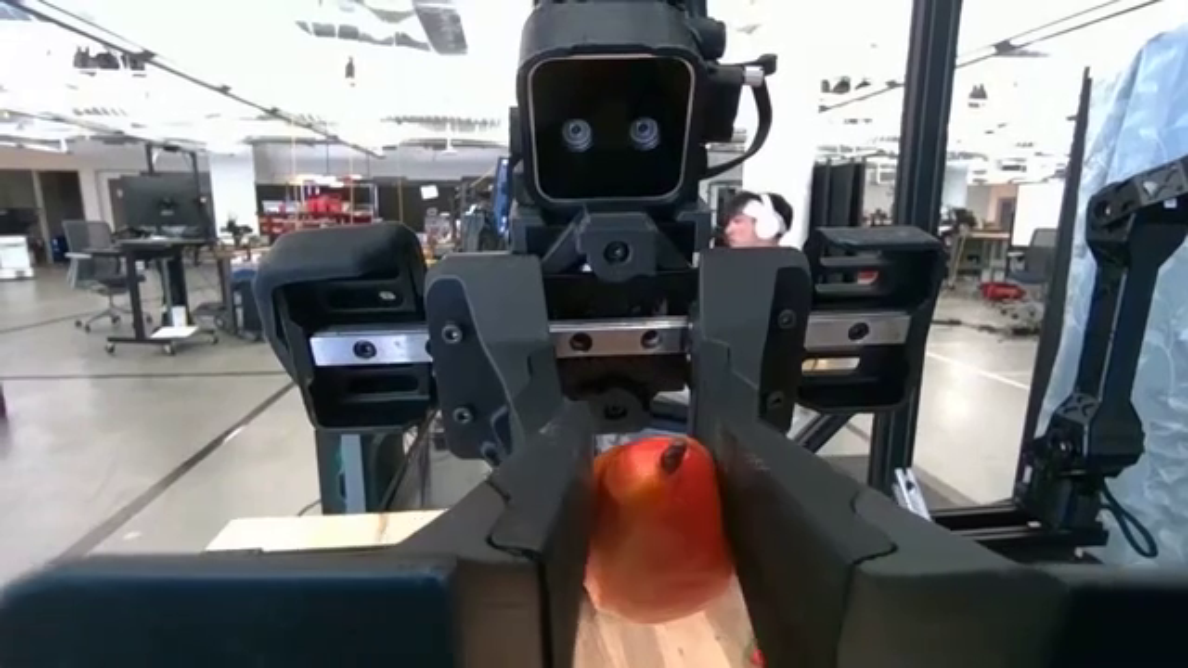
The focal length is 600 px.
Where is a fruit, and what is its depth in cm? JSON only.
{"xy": [658, 565], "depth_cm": 9.2}
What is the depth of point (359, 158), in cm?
524.7
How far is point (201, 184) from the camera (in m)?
5.053
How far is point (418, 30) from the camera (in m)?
4.908
